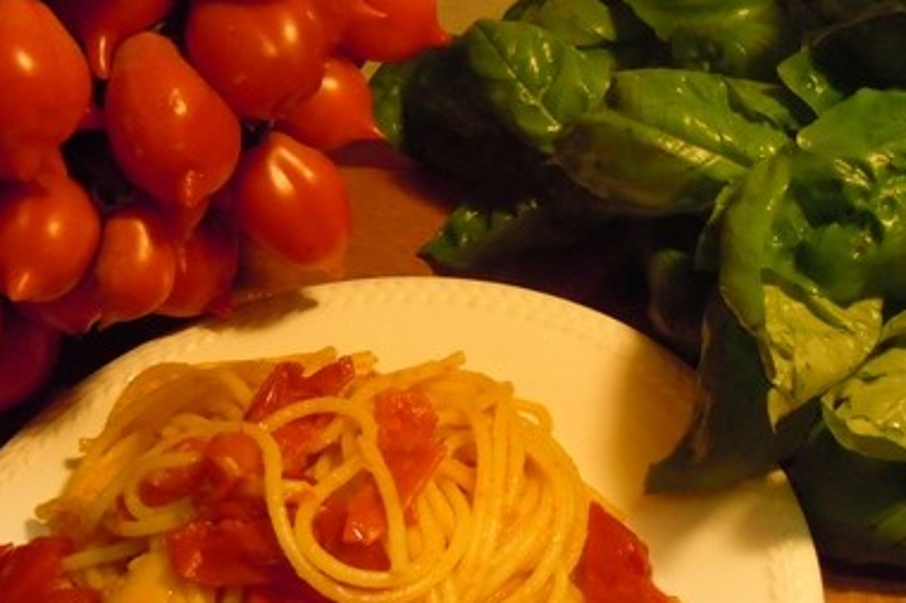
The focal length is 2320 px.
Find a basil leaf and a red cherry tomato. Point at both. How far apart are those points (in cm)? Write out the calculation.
Basil leaf: at (671, 139), depth ~ 52.0 cm
Red cherry tomato: at (17, 79), depth ~ 47.6 cm
Offset across the image ~ 13.8 cm
Depth offset = 52.0 - 47.6 = 4.4 cm
Total distance = sqrt(offset across the image**2 + depth offset**2) = sqrt(13.8**2 + 4.4**2) = 14.5 cm
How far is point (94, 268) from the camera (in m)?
0.526
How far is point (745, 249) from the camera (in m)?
0.481
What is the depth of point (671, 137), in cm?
52.1
